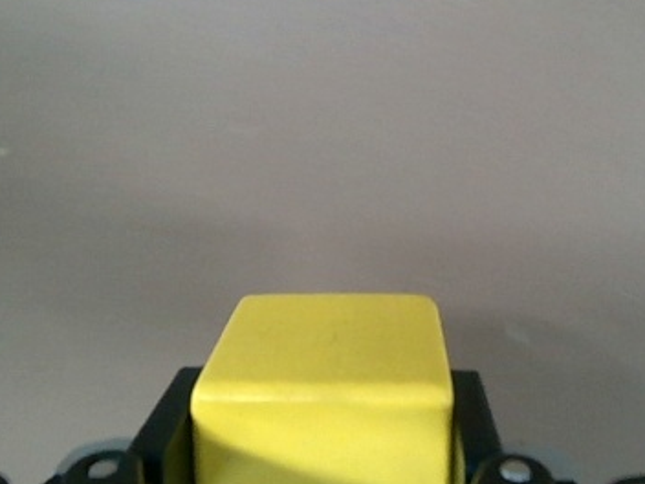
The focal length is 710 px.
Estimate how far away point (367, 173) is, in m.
0.270
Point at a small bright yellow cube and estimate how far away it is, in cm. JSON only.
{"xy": [321, 413], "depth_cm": 12.9}
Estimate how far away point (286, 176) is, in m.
0.273
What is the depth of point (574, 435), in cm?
27.1
